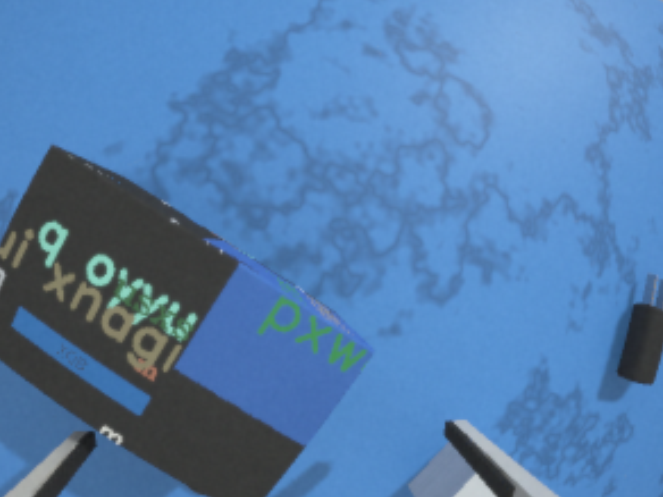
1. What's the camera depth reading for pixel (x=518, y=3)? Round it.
17cm
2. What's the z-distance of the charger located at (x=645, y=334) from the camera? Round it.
16cm
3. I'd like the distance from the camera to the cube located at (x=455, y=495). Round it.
13cm
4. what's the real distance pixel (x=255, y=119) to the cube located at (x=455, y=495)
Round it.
16cm
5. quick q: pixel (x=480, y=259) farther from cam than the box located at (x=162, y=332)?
yes
